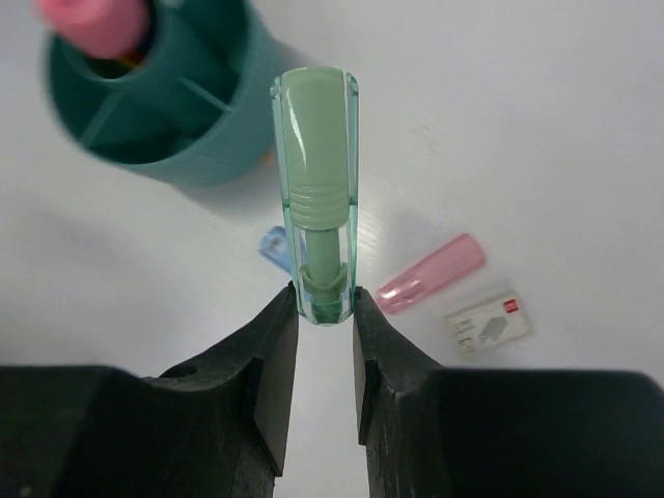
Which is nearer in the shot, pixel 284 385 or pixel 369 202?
pixel 284 385

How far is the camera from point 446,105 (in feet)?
1.035

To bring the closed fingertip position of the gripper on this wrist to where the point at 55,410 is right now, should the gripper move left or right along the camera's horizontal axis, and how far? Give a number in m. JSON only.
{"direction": "left", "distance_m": 0.017}

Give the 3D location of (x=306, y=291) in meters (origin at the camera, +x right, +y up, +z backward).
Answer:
(-0.012, -0.015, -0.138)

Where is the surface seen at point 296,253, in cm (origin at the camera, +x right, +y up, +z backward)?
(-1.5, -0.2, -13.5)

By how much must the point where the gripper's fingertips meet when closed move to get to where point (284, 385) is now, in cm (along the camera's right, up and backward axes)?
(-1.0, -2.1, 3.3)

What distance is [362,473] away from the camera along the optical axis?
12.07 inches

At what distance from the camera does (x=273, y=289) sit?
32.9cm

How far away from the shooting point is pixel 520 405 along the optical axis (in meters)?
0.032

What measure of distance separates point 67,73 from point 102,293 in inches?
7.08

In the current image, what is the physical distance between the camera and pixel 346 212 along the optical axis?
131 mm

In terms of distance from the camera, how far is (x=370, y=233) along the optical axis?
31.8 cm

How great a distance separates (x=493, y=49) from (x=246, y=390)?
32.9 centimetres

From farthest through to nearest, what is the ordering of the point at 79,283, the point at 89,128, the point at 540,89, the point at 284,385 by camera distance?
the point at 79,283 > the point at 540,89 > the point at 89,128 > the point at 284,385

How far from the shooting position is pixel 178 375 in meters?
0.072

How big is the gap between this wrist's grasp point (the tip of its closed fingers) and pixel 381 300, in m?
0.165

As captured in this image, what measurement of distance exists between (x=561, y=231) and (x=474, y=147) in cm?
8.9

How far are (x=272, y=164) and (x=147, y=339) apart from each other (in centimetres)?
18.3

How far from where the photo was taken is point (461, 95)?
12.37 inches

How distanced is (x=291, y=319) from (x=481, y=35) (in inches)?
11.55

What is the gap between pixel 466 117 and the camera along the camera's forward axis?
0.312 metres

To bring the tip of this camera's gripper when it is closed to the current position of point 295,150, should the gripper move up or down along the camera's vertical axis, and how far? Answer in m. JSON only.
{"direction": "up", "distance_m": 0.047}

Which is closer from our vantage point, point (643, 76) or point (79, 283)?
point (643, 76)

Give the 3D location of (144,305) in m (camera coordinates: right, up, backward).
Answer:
(-0.169, -0.051, -0.348)

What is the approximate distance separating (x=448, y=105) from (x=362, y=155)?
0.077m

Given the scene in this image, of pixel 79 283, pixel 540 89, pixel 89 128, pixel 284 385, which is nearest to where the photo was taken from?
pixel 284 385

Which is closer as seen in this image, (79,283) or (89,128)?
(89,128)
